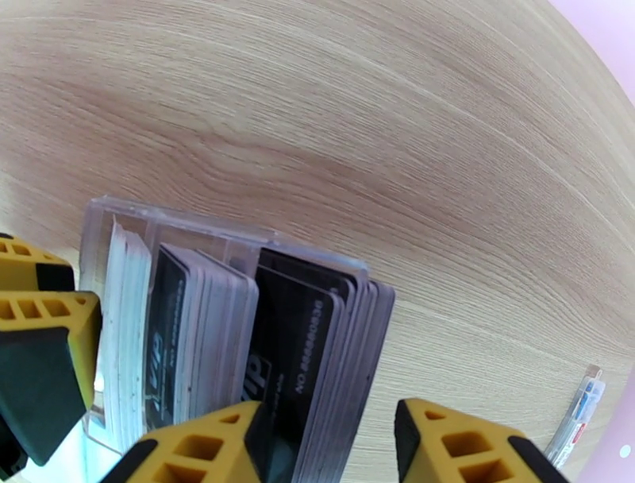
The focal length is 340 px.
does the camera sit more than 8.3 centimetres from the point at (309, 194)
1) No
2) Yes
Answer:
2) Yes
how far apart the point at (591, 275) and the point at (290, 137)
1) 26.6 centimetres
2) 16.0 centimetres
Answer:
1) 26.6 centimetres
please estimate depth for the point at (279, 287)
1) 3.3 centimetres
2) 9.5 centimetres
3) 5.6 centimetres
Answer:
2) 9.5 centimetres
